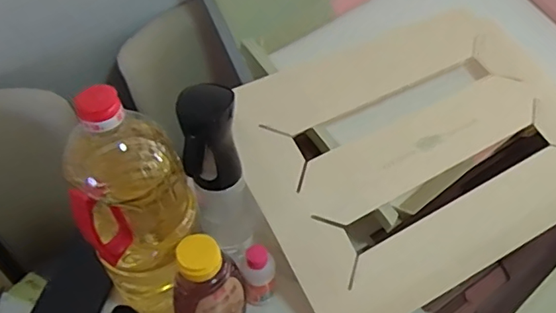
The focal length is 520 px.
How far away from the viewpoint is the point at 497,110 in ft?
2.147

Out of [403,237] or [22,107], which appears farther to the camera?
[22,107]

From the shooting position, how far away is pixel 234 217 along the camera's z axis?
61.2 centimetres

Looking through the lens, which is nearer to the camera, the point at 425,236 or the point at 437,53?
the point at 425,236

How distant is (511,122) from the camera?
25.46 inches

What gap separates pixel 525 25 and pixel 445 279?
417 millimetres

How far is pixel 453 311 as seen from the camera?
22.50 inches

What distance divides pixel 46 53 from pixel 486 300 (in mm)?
681

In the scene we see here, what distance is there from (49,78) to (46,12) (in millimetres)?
158

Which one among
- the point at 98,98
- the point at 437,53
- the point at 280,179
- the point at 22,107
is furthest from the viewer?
the point at 22,107

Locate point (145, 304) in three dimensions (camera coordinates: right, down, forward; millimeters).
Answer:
(-150, 167, 590)

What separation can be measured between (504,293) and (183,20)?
59.3cm

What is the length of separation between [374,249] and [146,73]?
41.6 cm

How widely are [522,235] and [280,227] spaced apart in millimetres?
277

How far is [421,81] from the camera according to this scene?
26.67 inches

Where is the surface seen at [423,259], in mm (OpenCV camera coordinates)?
(162, 115, 574)

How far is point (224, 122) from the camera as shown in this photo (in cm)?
48.9

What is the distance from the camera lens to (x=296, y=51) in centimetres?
72.9

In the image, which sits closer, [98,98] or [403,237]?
[98,98]

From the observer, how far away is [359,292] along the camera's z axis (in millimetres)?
560

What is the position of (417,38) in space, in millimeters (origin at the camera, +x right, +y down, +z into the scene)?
(184, -155, 691)

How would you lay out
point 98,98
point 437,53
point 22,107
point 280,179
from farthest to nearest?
point 22,107
point 437,53
point 280,179
point 98,98

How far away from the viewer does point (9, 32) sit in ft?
2.266
